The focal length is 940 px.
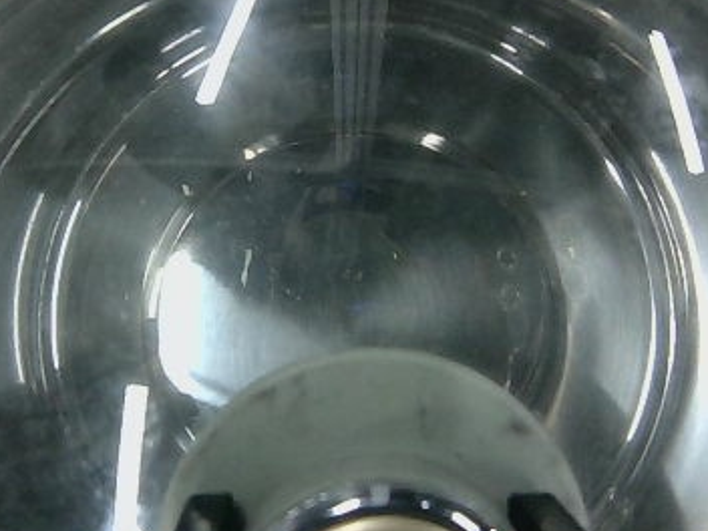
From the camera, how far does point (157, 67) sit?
229mm

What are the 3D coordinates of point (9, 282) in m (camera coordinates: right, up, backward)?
(-0.089, -0.004, -0.237)

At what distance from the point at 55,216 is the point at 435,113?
11.0cm

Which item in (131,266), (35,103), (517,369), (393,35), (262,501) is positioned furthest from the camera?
(517,369)

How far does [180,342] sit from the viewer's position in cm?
28.9

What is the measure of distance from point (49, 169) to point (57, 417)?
2.83 inches

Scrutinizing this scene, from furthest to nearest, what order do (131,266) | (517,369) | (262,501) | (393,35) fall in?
(517,369) > (131,266) > (393,35) > (262,501)

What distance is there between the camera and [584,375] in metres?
0.291

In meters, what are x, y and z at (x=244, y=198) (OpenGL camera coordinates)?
(-0.033, 0.020, -0.282)

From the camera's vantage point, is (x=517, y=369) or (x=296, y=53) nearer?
(x=296, y=53)

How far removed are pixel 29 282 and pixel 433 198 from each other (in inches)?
4.79

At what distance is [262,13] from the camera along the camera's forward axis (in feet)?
0.742

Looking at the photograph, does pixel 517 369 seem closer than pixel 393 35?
No

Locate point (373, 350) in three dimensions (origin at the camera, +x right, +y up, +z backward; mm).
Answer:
(3, -15, -172)

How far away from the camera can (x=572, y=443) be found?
29.1 cm

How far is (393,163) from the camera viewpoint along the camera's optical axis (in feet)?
0.930

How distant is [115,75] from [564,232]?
14.0cm

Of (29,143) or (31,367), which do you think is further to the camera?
(31,367)

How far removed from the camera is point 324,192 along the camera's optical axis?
0.287 m

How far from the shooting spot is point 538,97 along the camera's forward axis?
10.18 inches

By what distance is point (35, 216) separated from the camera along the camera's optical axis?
9.32 inches

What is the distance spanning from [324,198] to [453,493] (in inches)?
6.04
